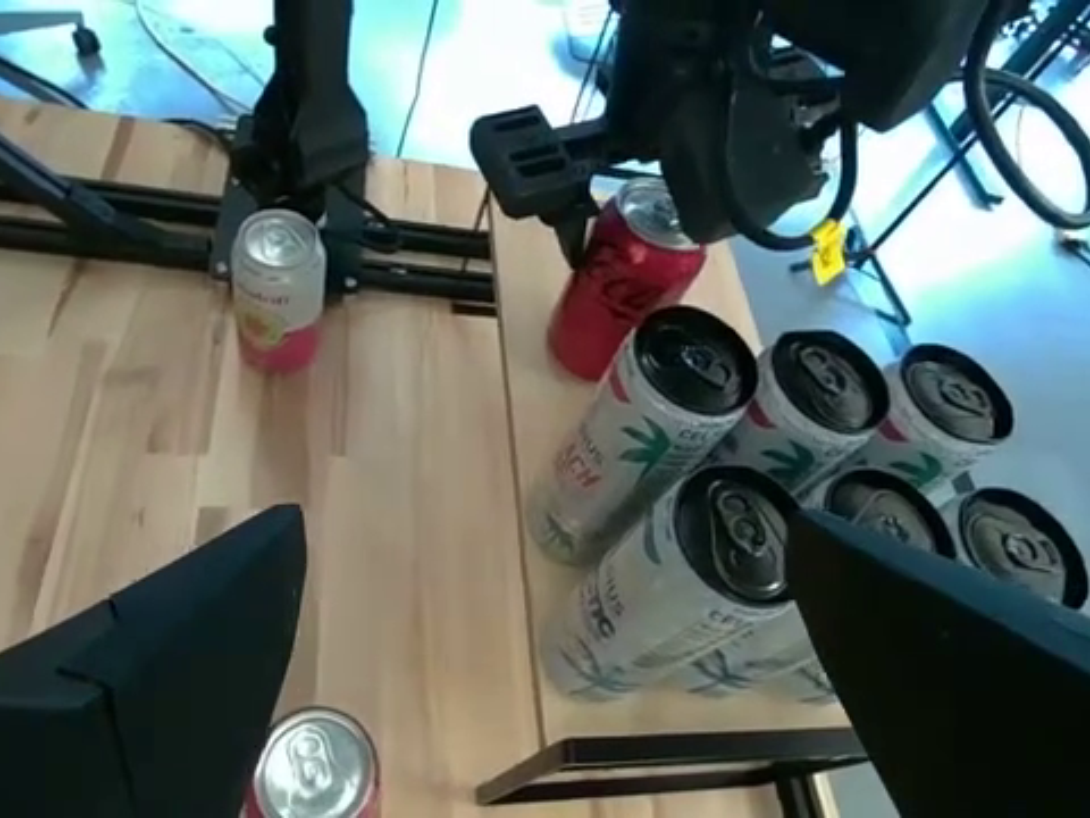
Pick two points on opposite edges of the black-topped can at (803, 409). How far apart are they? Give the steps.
Actual size ≈ 4.7 cm
Opposite edges: (760, 389), (867, 439)
Size in pixels = sqrt((867 - 760)^2 + (439 - 389)^2) = 118 px
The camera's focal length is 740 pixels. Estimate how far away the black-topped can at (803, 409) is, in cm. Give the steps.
Depth = focal length * actual size / size in pixels = 740 * 4.7 / 118 = 29.5 cm
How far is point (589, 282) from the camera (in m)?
0.409
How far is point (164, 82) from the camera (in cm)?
201.9
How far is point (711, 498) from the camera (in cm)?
26.1
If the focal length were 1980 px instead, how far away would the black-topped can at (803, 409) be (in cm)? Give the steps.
Depth = focal length * actual size / size in pixels = 1980 * 4.7 / 118 = 78.9 cm
